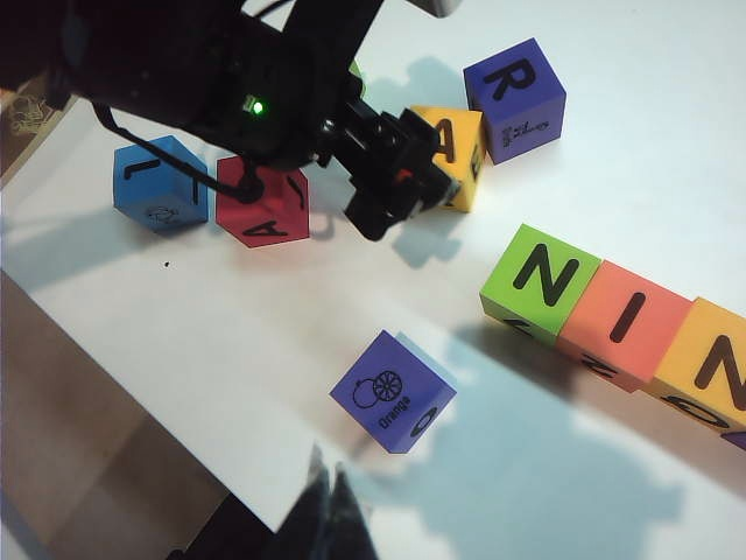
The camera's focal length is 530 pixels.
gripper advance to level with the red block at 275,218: 28.6 centimeters
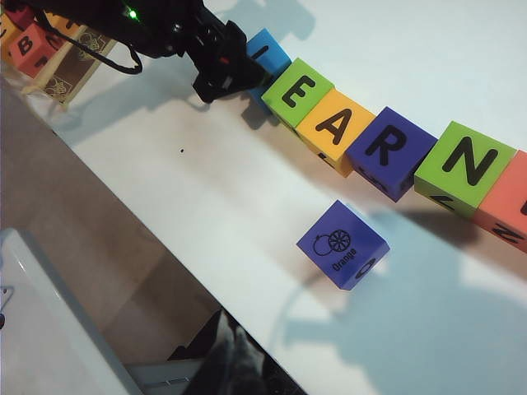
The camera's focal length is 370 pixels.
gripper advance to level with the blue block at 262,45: 33.1 centimeters
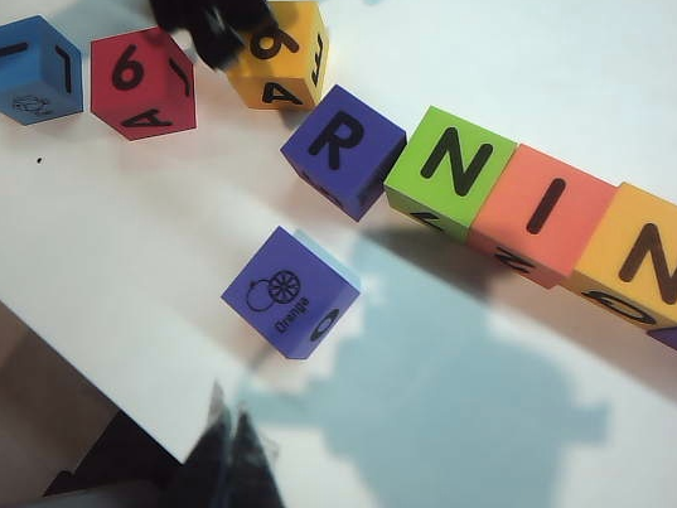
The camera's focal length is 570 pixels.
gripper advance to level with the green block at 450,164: 21.4 centimeters
